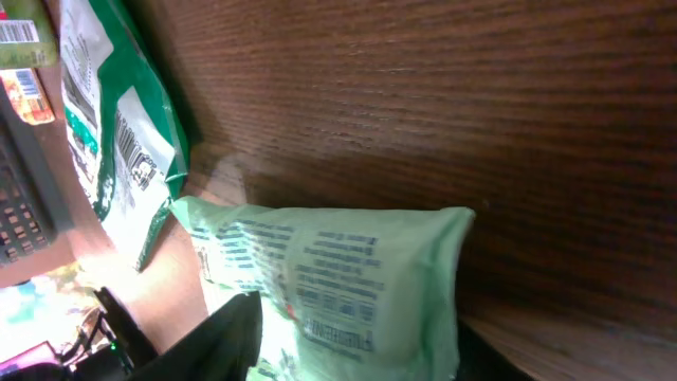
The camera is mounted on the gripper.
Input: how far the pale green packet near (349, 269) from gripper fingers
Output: 2.7 cm
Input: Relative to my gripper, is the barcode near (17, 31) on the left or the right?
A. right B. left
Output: B. left
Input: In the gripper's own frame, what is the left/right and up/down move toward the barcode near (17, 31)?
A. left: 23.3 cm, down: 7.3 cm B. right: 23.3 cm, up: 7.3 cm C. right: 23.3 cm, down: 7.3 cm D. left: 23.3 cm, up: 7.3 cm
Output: D. left: 23.3 cm, up: 7.3 cm
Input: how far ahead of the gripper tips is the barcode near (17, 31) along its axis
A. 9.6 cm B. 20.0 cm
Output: B. 20.0 cm
